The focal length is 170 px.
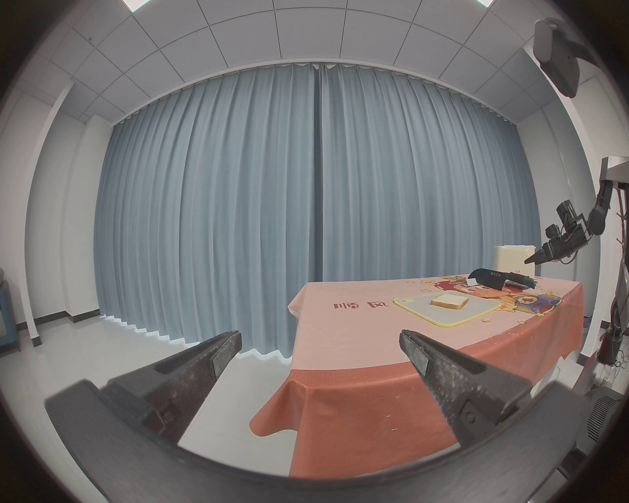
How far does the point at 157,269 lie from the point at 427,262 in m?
2.329

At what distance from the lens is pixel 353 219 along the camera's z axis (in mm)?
1227

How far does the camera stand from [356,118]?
4.141 feet

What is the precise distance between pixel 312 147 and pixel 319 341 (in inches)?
52.26

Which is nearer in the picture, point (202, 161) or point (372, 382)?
point (372, 382)

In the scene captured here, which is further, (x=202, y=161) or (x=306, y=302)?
(x=202, y=161)

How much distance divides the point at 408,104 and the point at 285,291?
6.859ft

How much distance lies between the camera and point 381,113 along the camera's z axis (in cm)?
125.5

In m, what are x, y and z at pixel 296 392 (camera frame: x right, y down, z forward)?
(-0.019, 0.159, 0.157)

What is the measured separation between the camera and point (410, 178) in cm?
125.0

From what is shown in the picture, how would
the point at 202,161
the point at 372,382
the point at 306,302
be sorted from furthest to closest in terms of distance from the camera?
1. the point at 202,161
2. the point at 306,302
3. the point at 372,382

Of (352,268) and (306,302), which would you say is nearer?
(306,302)

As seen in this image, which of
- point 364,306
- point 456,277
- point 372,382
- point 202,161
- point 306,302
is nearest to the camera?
point 372,382

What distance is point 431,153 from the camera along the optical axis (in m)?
1.249

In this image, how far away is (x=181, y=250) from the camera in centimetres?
119.1

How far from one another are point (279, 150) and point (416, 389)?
4.837 feet

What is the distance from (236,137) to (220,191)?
1.608ft

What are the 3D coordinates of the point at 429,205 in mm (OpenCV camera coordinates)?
(966, -373, 1254)

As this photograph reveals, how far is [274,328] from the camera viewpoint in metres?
1.272

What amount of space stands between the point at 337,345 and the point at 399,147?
160.1 centimetres

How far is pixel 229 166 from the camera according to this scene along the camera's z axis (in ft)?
3.997

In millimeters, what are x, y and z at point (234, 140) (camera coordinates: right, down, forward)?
(-670, -913, 1203)

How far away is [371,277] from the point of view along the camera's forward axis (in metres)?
1.250
